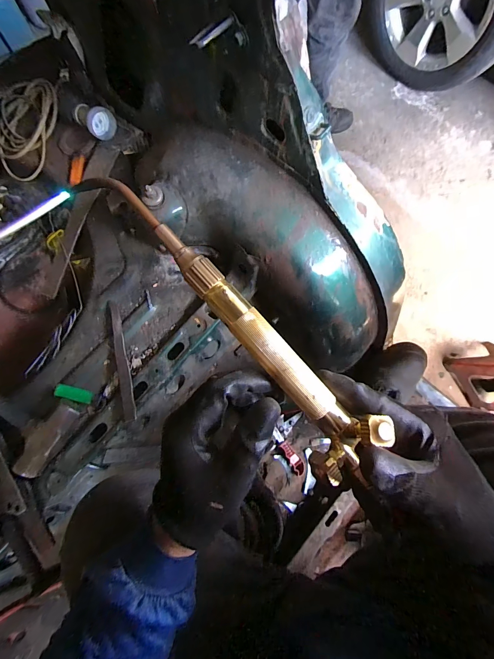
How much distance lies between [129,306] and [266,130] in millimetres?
398

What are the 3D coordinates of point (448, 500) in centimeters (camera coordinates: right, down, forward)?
(13.2, 11.3, 20.8)

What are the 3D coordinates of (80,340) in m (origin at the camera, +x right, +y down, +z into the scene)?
(-0.328, 0.021, 0.626)

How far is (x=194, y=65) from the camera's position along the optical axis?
0.468m

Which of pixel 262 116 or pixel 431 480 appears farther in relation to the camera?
pixel 262 116

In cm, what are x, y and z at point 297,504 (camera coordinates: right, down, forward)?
(12.9, 45.1, 81.4)

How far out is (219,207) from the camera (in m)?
0.521

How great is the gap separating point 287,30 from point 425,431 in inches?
18.94

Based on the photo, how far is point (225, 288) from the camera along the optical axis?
0.250 meters

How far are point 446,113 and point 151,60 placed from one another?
173.3cm

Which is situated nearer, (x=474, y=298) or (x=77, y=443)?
(x=77, y=443)

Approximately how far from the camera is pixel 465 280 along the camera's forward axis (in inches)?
55.66

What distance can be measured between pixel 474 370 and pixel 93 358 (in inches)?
50.82

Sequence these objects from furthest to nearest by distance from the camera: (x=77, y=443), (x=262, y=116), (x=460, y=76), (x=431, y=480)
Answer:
(x=460, y=76), (x=77, y=443), (x=262, y=116), (x=431, y=480)

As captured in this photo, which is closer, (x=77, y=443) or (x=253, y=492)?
(x=77, y=443)

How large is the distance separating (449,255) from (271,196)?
1301 mm

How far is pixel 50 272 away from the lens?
786mm

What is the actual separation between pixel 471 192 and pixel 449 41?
2.161ft

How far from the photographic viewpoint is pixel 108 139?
2.333 feet

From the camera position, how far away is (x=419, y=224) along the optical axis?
4.765 feet

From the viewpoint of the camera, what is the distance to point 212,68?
1.460 ft

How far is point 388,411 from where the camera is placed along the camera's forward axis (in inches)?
9.70

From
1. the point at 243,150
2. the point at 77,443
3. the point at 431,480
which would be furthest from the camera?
the point at 77,443
